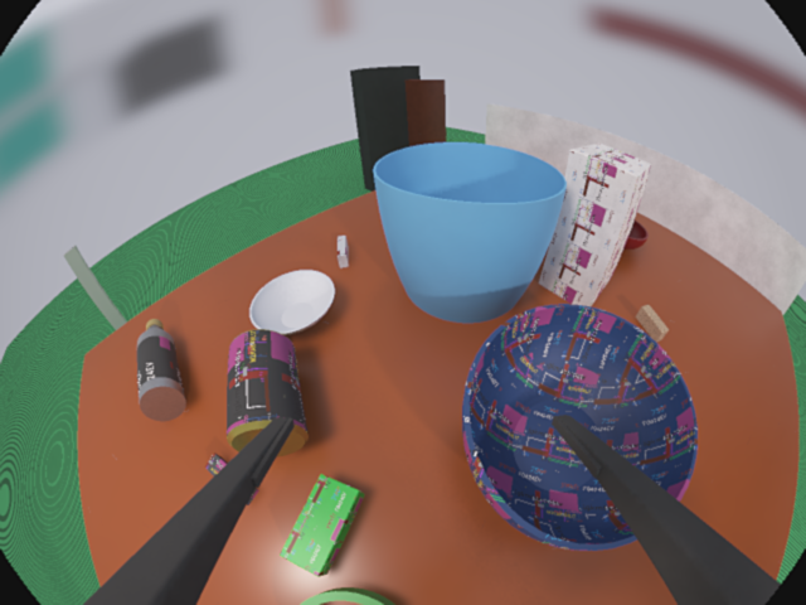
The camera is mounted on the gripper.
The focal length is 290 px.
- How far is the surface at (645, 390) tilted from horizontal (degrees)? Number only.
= 64
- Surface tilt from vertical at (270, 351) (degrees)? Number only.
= 54
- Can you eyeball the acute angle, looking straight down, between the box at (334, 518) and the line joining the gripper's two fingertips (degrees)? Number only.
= 70
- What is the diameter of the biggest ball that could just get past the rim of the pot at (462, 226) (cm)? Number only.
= 21
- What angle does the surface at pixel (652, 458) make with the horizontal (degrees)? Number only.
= 58
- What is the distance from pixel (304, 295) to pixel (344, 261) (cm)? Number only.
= 8
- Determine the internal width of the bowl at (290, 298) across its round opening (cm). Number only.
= 11
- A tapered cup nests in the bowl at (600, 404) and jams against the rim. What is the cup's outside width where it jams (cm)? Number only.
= 20
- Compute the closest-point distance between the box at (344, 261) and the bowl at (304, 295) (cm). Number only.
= 5
